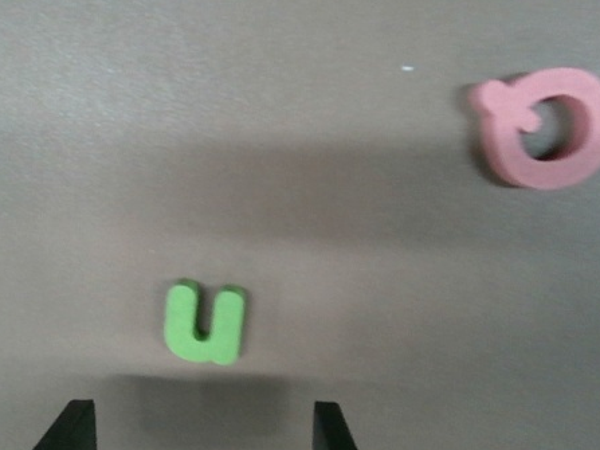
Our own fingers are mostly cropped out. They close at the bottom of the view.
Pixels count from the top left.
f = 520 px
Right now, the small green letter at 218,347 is 1.2 inches from the gripper tips.
